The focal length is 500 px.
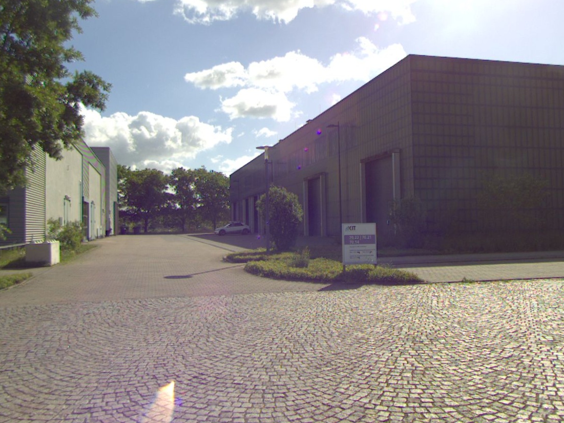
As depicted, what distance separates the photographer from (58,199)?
106ft

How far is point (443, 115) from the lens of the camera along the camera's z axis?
28.9 m

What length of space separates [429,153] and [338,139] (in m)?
10.9

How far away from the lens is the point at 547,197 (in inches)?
1052

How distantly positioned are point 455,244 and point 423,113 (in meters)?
9.88

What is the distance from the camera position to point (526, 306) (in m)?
8.34

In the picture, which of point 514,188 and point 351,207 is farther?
point 351,207

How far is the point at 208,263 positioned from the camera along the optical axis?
16.5m

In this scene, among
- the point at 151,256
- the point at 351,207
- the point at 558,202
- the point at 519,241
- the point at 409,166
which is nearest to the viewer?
the point at 151,256

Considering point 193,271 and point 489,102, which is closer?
point 193,271

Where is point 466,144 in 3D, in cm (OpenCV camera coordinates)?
(1073, -377, 2934)

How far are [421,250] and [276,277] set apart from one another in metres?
9.67

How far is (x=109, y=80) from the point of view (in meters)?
13.2

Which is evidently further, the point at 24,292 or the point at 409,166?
the point at 409,166

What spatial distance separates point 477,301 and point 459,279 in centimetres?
295

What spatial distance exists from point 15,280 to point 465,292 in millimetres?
10535

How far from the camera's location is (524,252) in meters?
18.2

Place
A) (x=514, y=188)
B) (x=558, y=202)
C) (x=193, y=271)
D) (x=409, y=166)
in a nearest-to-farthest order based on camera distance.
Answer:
(x=193, y=271)
(x=514, y=188)
(x=409, y=166)
(x=558, y=202)

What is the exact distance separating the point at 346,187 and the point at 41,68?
29024 millimetres

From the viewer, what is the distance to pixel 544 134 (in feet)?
101

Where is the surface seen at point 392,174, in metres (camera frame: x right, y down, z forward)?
(6.46, -2.08, 29.71)

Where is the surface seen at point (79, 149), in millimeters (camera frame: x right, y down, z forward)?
(-17213, -5042, 42682)

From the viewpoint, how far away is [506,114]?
98.8 ft
